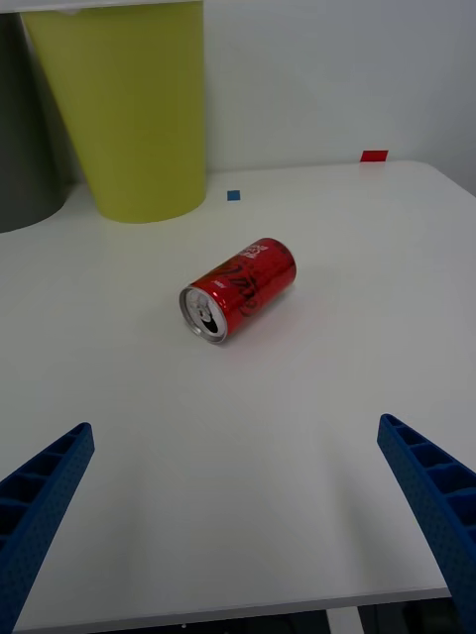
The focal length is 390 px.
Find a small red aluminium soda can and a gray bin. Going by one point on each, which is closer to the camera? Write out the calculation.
Small red aluminium soda can: pixel (227, 298), depth ≈ 30.2 cm
Gray bin: pixel (30, 183), depth ≈ 50.3 cm
Comparison: 30.2 < 50.3
Closer to the camera: small red aluminium soda can
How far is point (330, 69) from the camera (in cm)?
57.1
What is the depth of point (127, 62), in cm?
38.7
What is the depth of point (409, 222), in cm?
48.4
